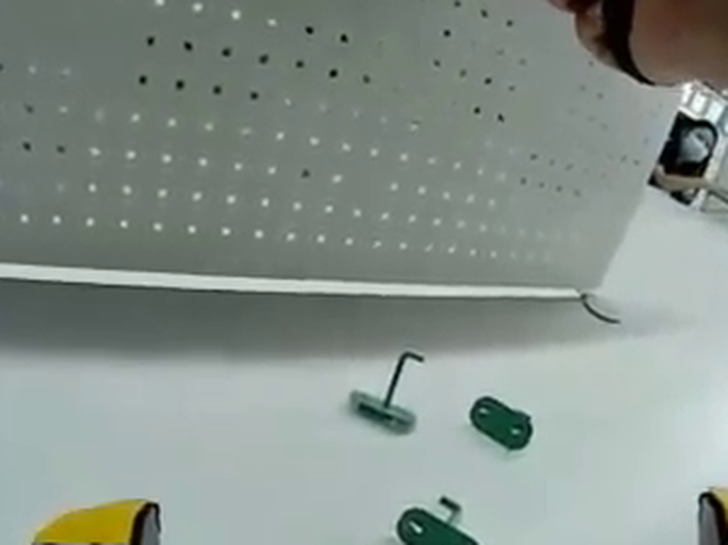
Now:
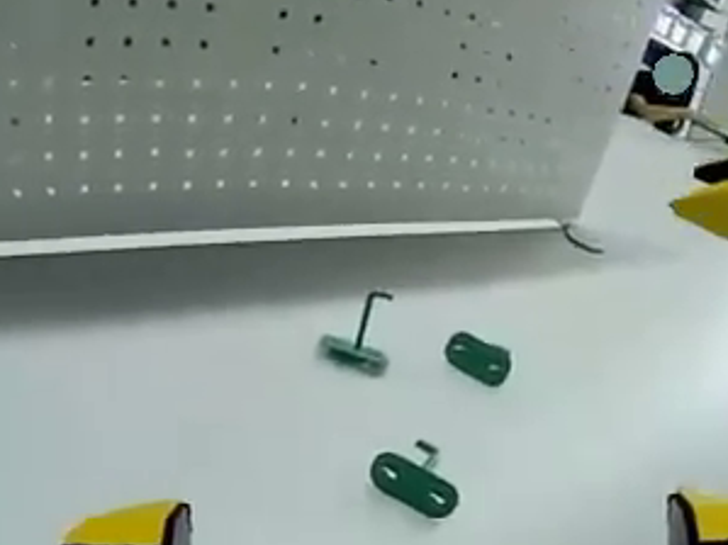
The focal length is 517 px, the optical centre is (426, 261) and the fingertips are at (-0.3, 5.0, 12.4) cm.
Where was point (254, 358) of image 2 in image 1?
[282, 409]
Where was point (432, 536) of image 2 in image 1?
out of view
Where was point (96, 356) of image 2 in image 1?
[127, 391]
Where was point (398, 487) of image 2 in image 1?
[423, 542]
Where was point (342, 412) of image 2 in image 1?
[367, 468]
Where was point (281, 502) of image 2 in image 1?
out of view
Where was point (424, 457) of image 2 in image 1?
[448, 513]
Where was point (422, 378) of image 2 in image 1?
[448, 439]
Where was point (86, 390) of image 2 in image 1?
[115, 424]
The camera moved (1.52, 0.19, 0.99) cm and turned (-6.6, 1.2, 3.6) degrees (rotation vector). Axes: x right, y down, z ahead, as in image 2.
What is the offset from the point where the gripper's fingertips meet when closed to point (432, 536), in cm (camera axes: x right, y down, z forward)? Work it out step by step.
In image 1: out of view, so can't triangulate
Estimated depth ≈ 22.1 cm
Right of the camera ≈ 0.3 cm
Down from the camera ≈ 13.1 cm
Offset = (right, down, depth) − fingertips = (0.3, 13.1, 22.1) − (-0.3, 5.0, 12.4) = (0.6, 8.1, 9.7) cm
Between the fingers? no
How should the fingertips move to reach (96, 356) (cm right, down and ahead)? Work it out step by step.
In image 1: (127, 391)
Lens distortion: too large to triangulate
Estimated depth ≈ 24.9 cm
Right of the camera ≈ -18.9 cm
Down from the camera ≈ 5.4 cm
Offset = (right, down, depth) − fingertips = (-18.9, 5.4, 24.9) − (-0.3, 5.0, 12.4) = (-18.6, 0.4, 12.5) cm
Between the fingers? no
